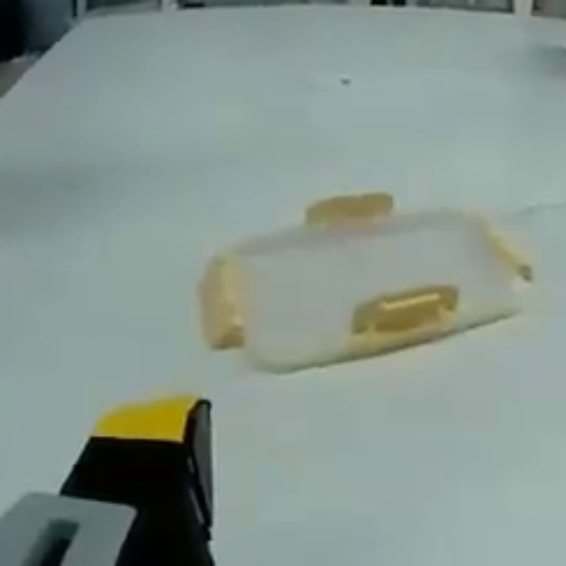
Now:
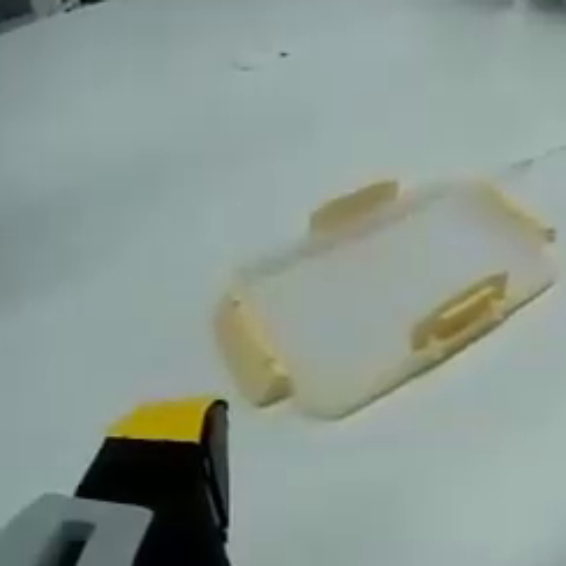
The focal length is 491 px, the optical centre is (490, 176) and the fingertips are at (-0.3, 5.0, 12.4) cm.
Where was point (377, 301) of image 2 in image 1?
[344, 291]
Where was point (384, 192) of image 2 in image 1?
[378, 204]
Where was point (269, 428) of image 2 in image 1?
[218, 367]
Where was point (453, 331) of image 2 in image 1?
[397, 327]
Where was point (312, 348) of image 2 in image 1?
[271, 315]
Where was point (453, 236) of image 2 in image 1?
[427, 250]
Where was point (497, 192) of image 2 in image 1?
[486, 226]
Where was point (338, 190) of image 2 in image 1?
[336, 192]
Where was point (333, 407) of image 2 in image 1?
[276, 363]
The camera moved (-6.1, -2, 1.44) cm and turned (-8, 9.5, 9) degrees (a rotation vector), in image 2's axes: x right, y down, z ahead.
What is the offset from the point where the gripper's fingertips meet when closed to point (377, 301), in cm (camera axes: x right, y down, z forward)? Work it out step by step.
In image 1: (344, 291)
Lens distortion: small
Corrected for the turn = (344, 291) rotated by (8, -9.5, -9) degrees = (271, 254)
Parallax in x = 271 - 377 = -106 px
Pixels from centre = 271 - 490 = -219 px
Depth = (focal length * move right - pixels from centre * move ahead) / parallax = (491 * (-6.1) - (-219) * 1.44) / (-106) = (-2995.1 - (-315.36)) / (-106) = -2679.74 / (-106) = 25.3 cm
Right of the camera ≈ -6.1 cm
Down from the camera ≈ 6.7 cm
From the fingertips = (right, down, depth) - fingertips = (-6.1, 6.7, 25.3) - (-0.3, 5.0, 12.4) = (-5.8, 1.7, 12.9) cm
Between the fingers? no
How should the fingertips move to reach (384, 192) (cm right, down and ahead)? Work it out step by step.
In image 1: (378, 204)
Lens distortion: small
Corrected for the turn = (378, 204) rotated by (8, -9.5, -9) degrees = (289, 160)
Parallax in x = 289 - 384 = -95 px
Pixels from centre = 289 - 490 = -201 px
Depth = (focal length * move right - pixels from centre * move ahead) / parallax = (491 * (-6.1) - (-201) * 1.44) / (-95) = (-2995.1 - (-289.44)) / (-95) = -2705.66 / (-95) = 28.5 cm
Right of the camera ≈ -6.3 cm
Down from the camera ≈ 1.0 cm
From the fingertips = (right, down, depth) - fingertips = (-6.3, 1.0, 28.5) - (-0.3, 5.0, 12.4) = (-6.0, -4.0, 16.1) cm
Between the fingers? no
